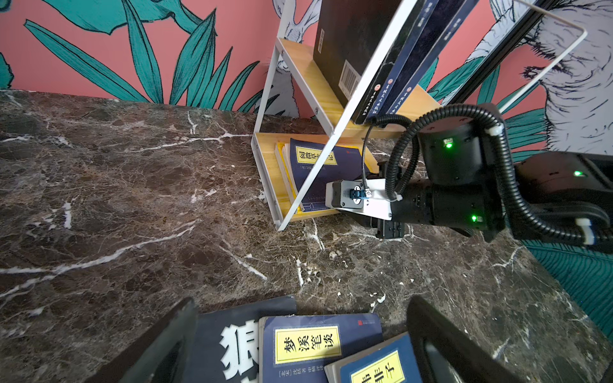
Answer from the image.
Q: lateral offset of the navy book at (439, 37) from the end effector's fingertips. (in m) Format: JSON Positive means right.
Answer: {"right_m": 0.127}
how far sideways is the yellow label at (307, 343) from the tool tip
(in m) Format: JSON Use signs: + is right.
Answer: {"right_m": 0.011}
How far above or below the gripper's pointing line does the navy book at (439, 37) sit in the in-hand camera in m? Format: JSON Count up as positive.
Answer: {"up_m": 0.112}
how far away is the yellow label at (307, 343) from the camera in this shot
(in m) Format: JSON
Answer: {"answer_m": 0.266}
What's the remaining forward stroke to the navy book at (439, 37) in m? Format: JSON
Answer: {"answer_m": 0.163}
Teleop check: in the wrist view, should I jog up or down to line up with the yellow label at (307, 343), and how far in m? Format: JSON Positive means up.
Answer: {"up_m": -0.196}
